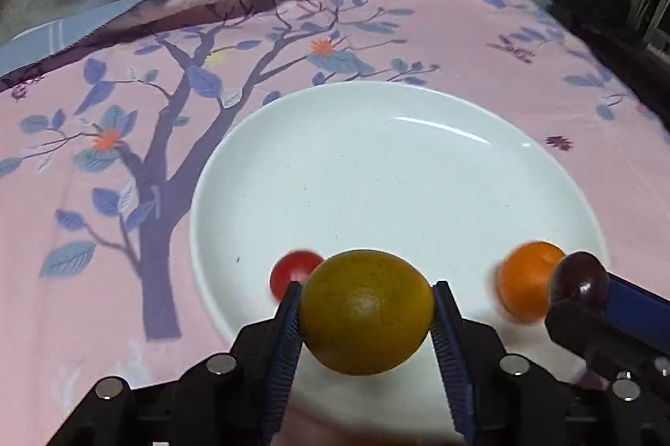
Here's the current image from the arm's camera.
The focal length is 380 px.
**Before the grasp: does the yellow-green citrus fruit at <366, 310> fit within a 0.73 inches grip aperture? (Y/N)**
N

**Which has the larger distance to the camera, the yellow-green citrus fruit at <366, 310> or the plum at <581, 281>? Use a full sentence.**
From the camera's viewpoint, the farther of the yellow-green citrus fruit at <366, 310> and the plum at <581, 281> is the plum.

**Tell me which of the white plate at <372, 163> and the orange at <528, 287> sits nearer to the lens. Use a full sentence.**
Of the orange at <528, 287> and the white plate at <372, 163>, the one nearer the lens is the orange.

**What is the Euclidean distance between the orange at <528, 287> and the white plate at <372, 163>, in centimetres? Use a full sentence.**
In the real scene, the orange at <528, 287> and the white plate at <372, 163> are separated by 13.8 centimetres, point to point.

